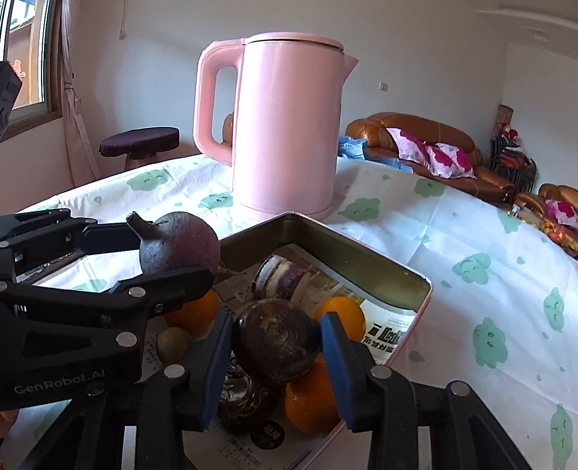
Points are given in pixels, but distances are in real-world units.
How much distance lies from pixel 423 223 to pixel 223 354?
330 millimetres

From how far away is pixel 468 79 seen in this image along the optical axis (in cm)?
267.4

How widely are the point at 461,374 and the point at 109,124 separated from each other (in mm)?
2574

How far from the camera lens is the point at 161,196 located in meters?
0.364

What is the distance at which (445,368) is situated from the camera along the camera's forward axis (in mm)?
168

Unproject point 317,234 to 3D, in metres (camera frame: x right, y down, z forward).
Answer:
(0.027, 0.000, 0.255)

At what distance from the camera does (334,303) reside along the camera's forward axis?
18.2cm

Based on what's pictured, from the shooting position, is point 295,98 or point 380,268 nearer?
point 380,268

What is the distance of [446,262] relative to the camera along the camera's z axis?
0.299m

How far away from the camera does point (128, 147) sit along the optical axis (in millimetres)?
1539

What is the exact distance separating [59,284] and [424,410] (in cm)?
29.8

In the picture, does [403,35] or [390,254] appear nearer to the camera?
[390,254]

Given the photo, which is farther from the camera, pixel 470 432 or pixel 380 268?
pixel 380 268

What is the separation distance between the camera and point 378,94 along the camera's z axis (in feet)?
8.204

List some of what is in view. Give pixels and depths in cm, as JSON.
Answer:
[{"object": "dark brown fruit", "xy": [276, 342], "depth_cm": 10.8}]

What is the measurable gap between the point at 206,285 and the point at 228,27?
246.5 cm

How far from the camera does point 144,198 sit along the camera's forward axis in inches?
13.75

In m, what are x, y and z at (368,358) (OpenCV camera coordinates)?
(0.028, 0.042, 0.085)
